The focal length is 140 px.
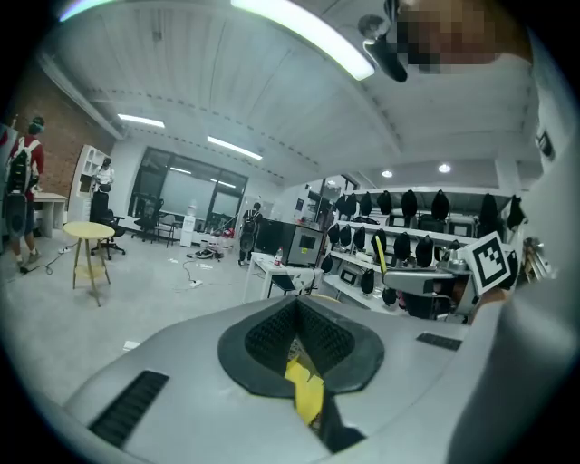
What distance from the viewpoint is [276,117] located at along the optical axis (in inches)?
72.79

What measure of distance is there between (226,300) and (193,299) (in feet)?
1.404

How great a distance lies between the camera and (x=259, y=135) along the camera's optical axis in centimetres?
237.0

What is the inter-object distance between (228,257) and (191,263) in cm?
105.7

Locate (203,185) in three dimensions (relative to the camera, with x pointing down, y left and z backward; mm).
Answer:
(-1355, 2689, -3608)

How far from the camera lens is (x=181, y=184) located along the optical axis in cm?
327.2

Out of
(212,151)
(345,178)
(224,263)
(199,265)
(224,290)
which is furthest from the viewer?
(345,178)

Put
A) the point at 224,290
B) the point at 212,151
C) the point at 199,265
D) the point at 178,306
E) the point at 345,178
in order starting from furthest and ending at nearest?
the point at 345,178 > the point at 212,151 > the point at 199,265 > the point at 224,290 > the point at 178,306

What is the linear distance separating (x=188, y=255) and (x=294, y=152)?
332.5 centimetres

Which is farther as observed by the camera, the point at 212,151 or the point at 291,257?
the point at 212,151

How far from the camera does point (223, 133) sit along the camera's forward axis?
2.453 meters

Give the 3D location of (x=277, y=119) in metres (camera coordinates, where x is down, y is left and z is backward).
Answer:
(-1.837, 0.244, -1.894)

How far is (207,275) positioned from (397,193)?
3009mm

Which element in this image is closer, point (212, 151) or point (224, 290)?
point (224, 290)

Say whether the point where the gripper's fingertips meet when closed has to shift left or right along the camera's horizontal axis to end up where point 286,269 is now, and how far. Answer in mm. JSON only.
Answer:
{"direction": "left", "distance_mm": 67}

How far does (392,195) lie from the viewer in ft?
4.158

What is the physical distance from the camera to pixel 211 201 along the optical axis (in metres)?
3.790

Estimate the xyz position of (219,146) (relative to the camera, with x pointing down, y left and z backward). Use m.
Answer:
(-2.233, 1.934, -3.062)

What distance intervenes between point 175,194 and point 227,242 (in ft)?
6.981

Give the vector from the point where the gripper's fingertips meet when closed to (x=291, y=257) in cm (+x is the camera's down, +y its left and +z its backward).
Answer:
(25.1, 2.0, -137.0)

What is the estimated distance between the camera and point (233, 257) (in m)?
3.425

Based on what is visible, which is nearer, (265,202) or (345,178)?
(265,202)

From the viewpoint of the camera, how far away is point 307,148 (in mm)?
2553

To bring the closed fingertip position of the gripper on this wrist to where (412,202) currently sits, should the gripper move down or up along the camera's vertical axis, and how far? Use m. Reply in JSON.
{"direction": "up", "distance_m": 0.307}

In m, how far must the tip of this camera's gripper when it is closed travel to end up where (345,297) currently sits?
2.274

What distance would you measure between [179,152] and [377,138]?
15.835ft

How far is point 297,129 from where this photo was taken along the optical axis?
2.045 metres
